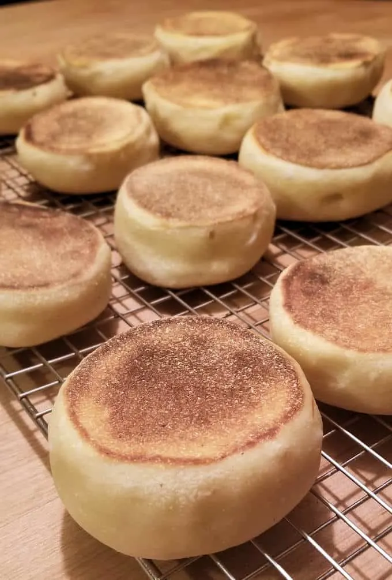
<question>Using depth, how far is the sourdough english muffin near (x=183, y=437) from the browned crust near (x=183, y=393)?</question>
<answer>2.0 cm.</answer>
<question>How long is the browned crust near (x=183, y=393), measured along its longest visible side?
a: 2.7 cm
b: 13.3 cm
c: 4.6 cm
d: 7.8 cm</question>
<answer>d</answer>
<question>What would you say the width of the sourdough english muffin near (x=183, y=437) is?
a: 4.1 cm
b: 8.6 cm</question>
<answer>b</answer>
